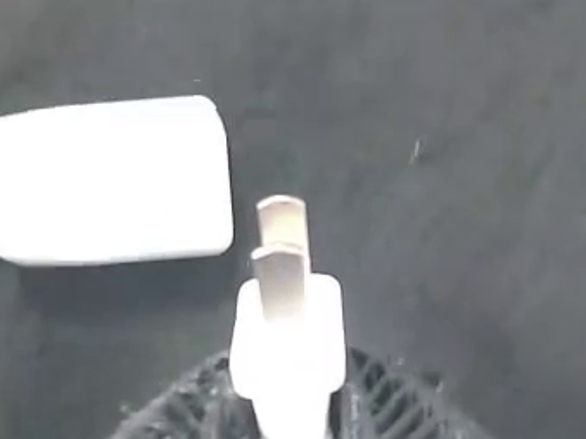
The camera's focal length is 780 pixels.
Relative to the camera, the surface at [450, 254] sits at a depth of 6.9 inches.
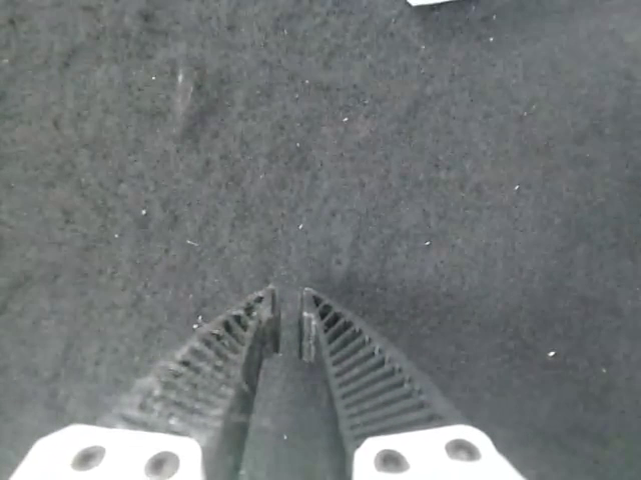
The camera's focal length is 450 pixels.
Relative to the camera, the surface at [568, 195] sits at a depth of 5.2 inches.
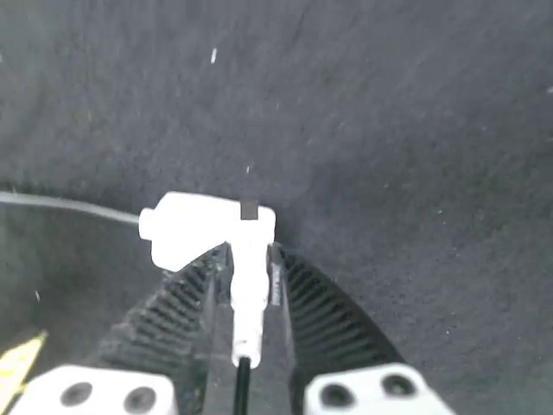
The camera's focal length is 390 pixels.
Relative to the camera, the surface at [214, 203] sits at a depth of 6.4 inches.
